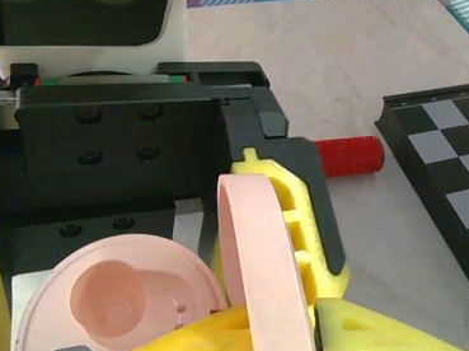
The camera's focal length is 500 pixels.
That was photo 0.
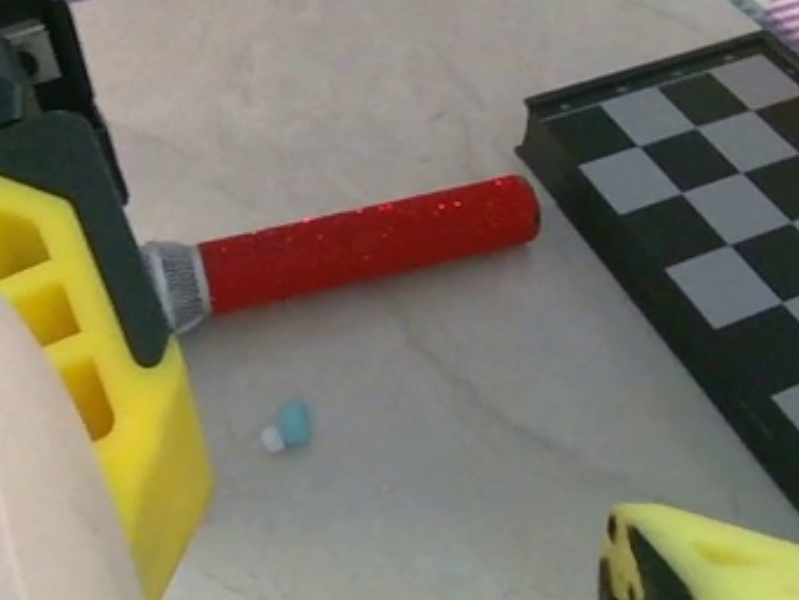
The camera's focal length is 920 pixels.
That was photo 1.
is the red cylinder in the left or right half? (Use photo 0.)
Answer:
Right
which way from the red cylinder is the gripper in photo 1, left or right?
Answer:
Right
